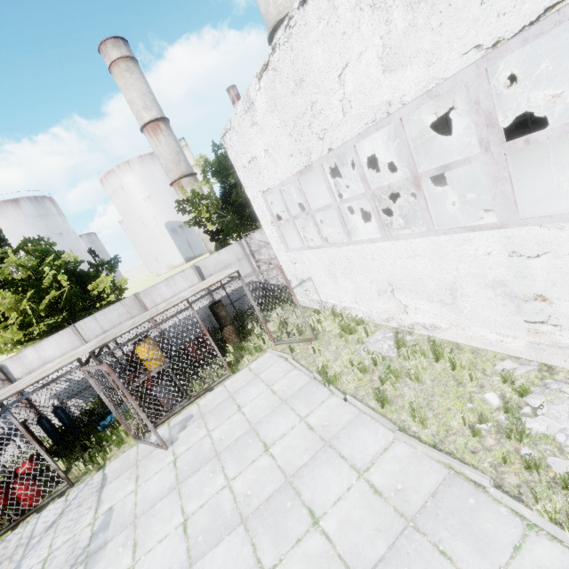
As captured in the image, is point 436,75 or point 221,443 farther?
point 221,443

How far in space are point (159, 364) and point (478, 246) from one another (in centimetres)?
930

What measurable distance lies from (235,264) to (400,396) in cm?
1155

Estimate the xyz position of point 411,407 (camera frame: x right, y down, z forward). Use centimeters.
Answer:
(242, 236, 544)

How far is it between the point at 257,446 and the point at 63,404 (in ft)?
36.6

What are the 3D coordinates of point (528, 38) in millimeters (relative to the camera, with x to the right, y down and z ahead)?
(2955, -2977, 3445)

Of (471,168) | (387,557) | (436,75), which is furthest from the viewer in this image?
(471,168)

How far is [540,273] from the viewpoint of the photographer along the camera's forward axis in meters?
4.57

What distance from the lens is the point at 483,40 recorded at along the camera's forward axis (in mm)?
3752

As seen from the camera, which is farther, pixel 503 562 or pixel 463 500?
pixel 463 500

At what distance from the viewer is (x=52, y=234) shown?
7906 cm

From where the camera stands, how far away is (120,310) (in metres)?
13.4

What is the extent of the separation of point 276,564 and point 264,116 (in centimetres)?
1006

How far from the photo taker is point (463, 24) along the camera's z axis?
3830 mm

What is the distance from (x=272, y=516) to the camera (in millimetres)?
4883

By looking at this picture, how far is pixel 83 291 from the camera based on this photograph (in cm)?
1393

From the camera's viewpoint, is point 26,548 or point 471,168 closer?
point 26,548

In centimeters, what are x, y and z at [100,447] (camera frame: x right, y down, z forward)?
(-609, 541, 943)

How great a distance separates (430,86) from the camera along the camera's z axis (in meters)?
4.52

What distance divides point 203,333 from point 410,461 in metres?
9.69

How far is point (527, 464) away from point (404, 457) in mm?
1663

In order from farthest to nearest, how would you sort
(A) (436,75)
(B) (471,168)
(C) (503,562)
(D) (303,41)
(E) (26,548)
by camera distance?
(B) (471,168)
(E) (26,548)
(D) (303,41)
(A) (436,75)
(C) (503,562)

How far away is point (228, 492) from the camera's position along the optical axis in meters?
5.70
